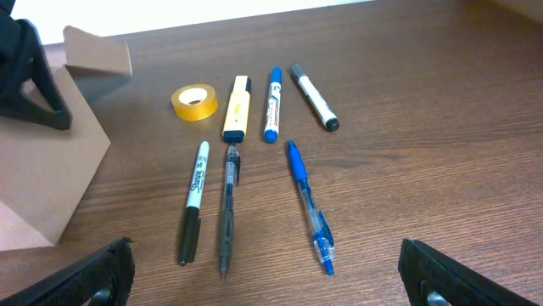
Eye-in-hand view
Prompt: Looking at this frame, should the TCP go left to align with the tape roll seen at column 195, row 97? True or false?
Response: True.

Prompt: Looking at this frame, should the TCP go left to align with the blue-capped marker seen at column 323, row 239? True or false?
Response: False.

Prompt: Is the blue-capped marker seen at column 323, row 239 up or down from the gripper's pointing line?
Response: Down.

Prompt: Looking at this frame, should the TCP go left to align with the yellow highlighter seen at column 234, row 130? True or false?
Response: True.

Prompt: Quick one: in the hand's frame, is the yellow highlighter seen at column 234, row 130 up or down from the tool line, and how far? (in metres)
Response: Down 0.035 m.

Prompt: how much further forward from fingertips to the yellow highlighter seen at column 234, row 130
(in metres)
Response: 0.219 m.

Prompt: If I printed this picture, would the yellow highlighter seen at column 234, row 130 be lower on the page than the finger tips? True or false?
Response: False.

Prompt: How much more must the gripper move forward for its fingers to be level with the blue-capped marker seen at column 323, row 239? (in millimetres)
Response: 101 mm.

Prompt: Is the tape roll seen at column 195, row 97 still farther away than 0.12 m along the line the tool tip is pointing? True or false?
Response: True.

